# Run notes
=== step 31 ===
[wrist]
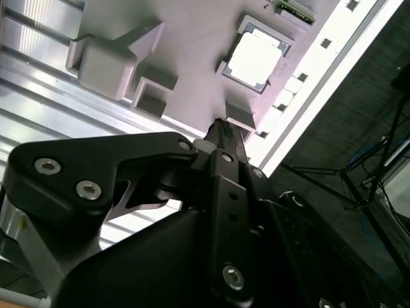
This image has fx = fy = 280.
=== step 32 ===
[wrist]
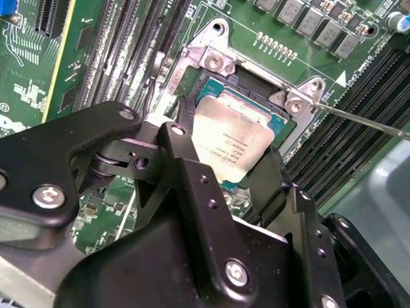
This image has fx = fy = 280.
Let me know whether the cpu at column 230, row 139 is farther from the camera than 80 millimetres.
yes
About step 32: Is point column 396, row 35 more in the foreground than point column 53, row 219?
no
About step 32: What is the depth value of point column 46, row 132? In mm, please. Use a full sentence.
The distance from the camera to point column 46, row 132 is 80 millimetres.
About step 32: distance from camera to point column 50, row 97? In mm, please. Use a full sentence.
From the look of it, point column 50, row 97 is 113 millimetres from the camera.
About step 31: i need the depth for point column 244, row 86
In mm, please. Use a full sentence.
The camera is separated from point column 244, row 86 by 299 millimetres.
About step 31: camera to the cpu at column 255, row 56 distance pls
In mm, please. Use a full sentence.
From the lens, the cpu at column 255, row 56 is about 278 millimetres away.
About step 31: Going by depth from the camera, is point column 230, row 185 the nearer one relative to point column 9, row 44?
yes
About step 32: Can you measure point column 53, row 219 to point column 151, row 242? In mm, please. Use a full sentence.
Taking depth into account, point column 53, row 219 and point column 151, row 242 are 22 millimetres apart.
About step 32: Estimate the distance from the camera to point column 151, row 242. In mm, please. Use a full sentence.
Point column 151, row 242 lies at roughly 68 millimetres from the camera.
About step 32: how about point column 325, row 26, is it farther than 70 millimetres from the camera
yes
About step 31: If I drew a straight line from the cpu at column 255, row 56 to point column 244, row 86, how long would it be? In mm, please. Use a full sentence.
The 3D distance between the cpu at column 255, row 56 and point column 244, row 86 comes to 33 millimetres.
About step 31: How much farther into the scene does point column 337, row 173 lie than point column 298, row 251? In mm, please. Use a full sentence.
The camera's distance to point column 337, row 173 is greater than its distance to point column 298, row 251 by 1142 millimetres.
